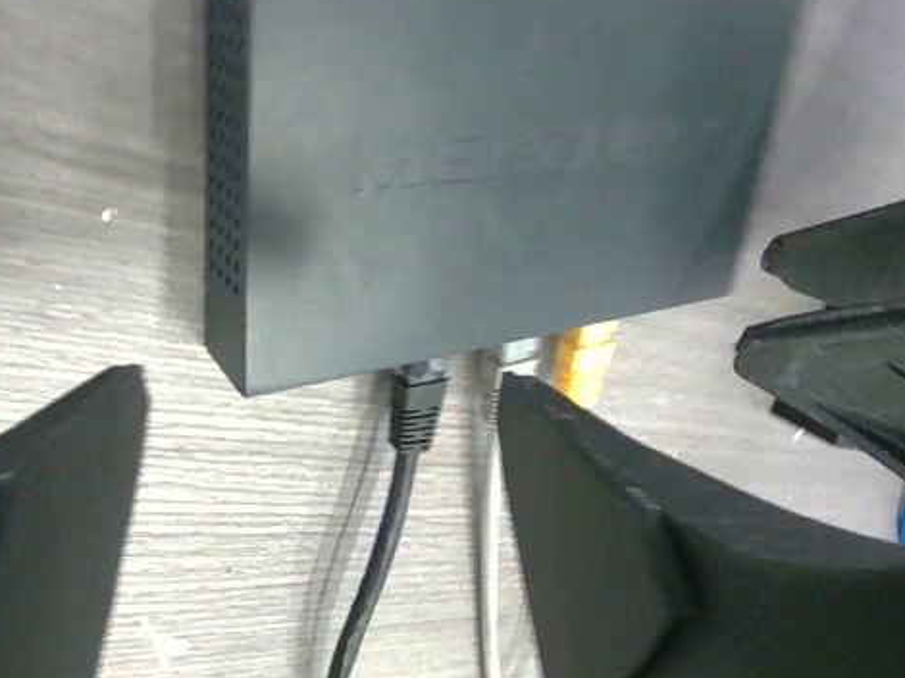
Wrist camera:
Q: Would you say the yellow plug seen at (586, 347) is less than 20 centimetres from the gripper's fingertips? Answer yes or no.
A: yes
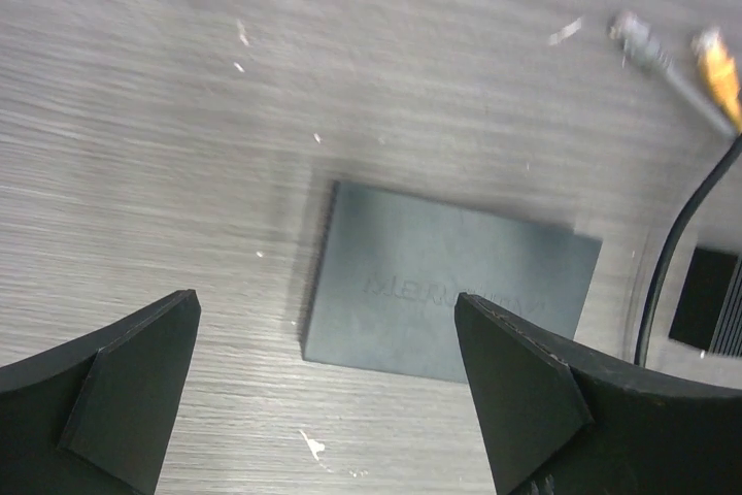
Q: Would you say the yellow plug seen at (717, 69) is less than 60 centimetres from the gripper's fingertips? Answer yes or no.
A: yes
